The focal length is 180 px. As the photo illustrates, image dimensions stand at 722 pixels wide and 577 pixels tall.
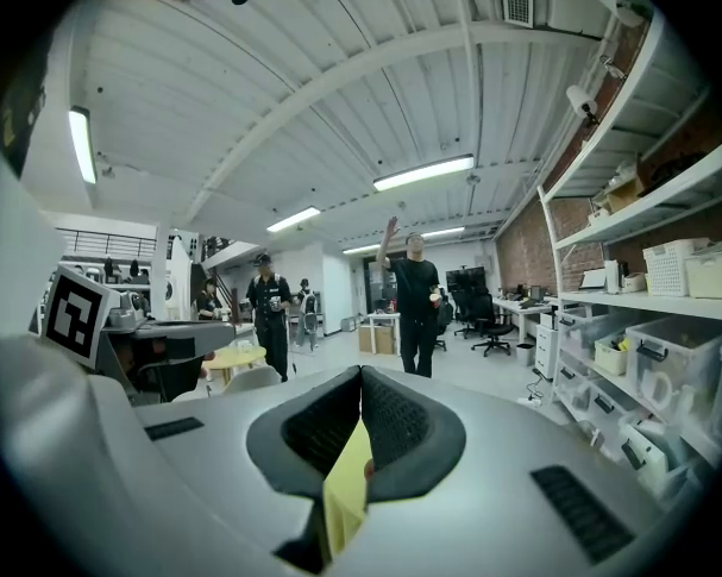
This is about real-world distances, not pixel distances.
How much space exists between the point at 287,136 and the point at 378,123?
1.006 meters

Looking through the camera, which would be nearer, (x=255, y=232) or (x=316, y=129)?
(x=316, y=129)

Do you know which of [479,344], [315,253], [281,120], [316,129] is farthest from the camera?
[315,253]

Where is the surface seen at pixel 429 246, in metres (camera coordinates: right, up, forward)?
(2.180, 1.310, 5.403)

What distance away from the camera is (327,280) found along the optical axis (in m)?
5.216

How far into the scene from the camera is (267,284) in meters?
1.989

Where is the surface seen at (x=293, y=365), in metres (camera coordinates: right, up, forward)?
(-1.044, -1.197, 2.596)

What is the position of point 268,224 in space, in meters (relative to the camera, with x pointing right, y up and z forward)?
(-2.117, 1.447, 3.720)

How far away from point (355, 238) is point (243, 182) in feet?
11.700

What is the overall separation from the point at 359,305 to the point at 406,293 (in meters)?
4.461

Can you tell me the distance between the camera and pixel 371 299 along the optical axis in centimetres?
600.3

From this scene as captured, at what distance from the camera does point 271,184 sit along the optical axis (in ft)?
7.832

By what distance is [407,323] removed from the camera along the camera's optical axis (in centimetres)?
176.2

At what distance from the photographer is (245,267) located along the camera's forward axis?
5919 mm

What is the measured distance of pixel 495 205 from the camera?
324.5cm

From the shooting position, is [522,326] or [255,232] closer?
[522,326]

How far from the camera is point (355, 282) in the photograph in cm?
614.4

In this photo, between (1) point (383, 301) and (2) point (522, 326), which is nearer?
(2) point (522, 326)

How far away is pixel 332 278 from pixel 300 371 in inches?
126.23

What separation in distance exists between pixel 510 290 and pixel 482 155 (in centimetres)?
340.7

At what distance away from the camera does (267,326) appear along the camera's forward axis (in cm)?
205.5

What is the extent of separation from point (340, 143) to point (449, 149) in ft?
4.459

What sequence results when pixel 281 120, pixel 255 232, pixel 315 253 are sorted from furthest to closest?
pixel 315 253 > pixel 255 232 > pixel 281 120
